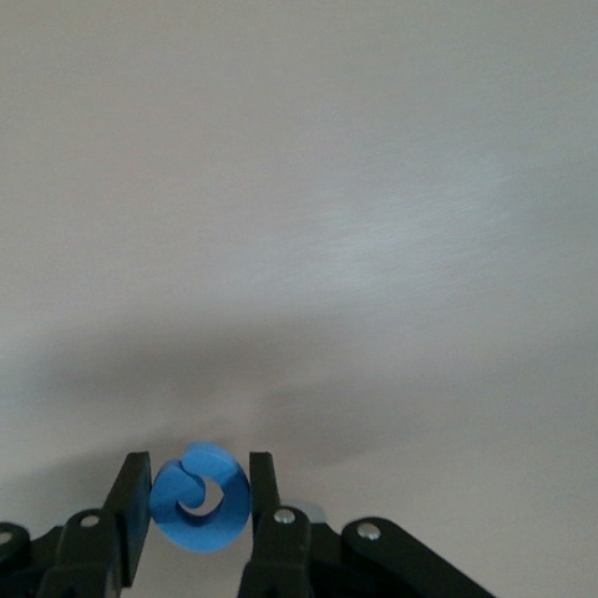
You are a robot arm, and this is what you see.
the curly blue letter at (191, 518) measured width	31 mm.
